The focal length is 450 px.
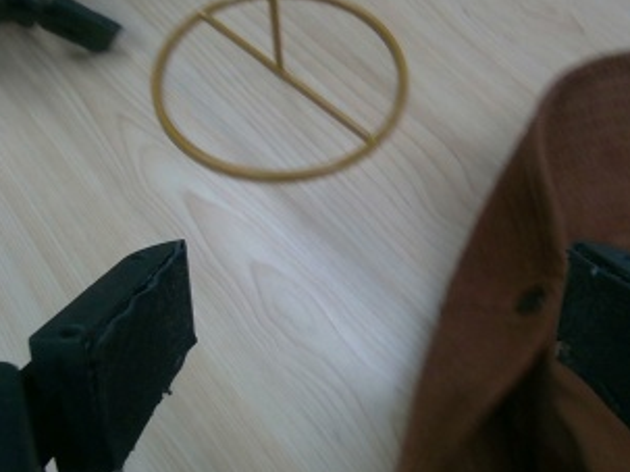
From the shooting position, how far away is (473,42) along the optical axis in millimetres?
315

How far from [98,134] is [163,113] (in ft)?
0.13

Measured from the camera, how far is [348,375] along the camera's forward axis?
8.49 inches

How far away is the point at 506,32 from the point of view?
31.9cm

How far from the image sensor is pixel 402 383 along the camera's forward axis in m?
0.21

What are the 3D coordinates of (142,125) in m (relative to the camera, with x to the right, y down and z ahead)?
(-0.107, -0.068, 0.284)

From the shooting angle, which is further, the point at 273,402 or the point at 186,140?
the point at 186,140

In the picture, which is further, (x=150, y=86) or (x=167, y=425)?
(x=150, y=86)

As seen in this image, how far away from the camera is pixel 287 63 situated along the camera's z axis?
310 millimetres

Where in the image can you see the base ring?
[281, 175]

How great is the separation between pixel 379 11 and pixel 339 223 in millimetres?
180

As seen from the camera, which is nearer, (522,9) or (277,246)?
(277,246)

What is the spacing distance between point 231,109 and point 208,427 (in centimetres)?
18.8

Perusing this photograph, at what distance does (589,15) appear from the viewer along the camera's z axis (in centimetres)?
32.6

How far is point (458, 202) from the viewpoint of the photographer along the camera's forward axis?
0.843ft

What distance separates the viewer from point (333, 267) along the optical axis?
0.787ft

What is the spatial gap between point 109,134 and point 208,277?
118 millimetres

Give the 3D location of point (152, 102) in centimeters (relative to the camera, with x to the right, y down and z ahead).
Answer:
(-10.3, -8.5, 29.3)
